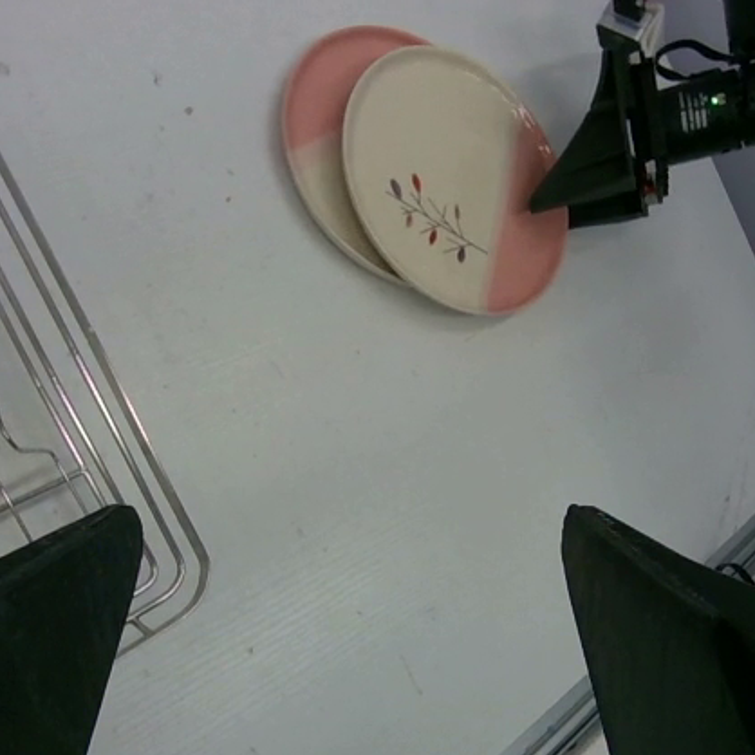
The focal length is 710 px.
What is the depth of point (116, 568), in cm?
13.8
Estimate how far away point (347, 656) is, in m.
0.450
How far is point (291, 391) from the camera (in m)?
0.459
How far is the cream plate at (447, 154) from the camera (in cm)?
52.2
